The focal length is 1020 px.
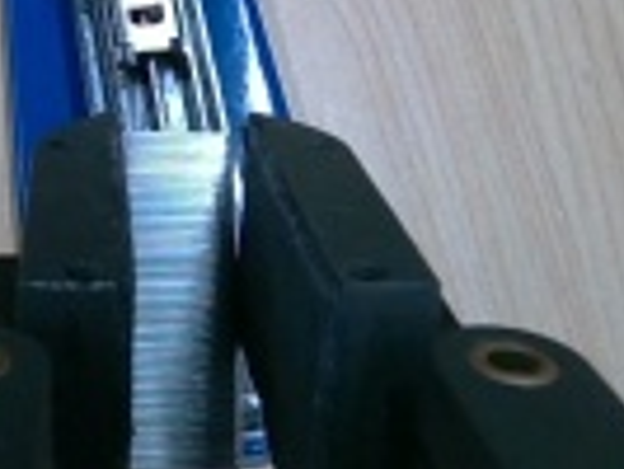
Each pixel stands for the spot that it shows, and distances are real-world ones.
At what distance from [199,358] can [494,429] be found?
0.125 feet

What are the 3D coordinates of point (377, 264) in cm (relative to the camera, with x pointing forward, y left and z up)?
(8.0, -0.5, -0.2)

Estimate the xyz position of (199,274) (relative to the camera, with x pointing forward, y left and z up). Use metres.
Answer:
(0.101, 0.011, -0.004)

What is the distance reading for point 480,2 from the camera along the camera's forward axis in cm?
23.1

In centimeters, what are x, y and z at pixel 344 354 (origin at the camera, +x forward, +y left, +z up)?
(7.9, -0.2, -0.9)

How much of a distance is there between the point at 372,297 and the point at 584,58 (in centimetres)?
16.7

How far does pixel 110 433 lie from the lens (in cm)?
8.0

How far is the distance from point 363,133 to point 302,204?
0.429 feet

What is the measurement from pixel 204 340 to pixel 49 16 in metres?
0.121

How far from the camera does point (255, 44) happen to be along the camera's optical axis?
0.681 ft

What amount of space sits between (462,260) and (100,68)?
8.2cm

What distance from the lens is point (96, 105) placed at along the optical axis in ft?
0.608

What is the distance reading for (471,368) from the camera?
2.96 inches

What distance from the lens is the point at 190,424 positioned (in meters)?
0.099

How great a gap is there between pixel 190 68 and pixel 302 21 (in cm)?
4.6

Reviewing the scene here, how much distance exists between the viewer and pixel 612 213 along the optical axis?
0.222 meters

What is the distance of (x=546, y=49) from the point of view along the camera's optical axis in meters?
0.230

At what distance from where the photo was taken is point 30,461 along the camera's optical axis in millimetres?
61
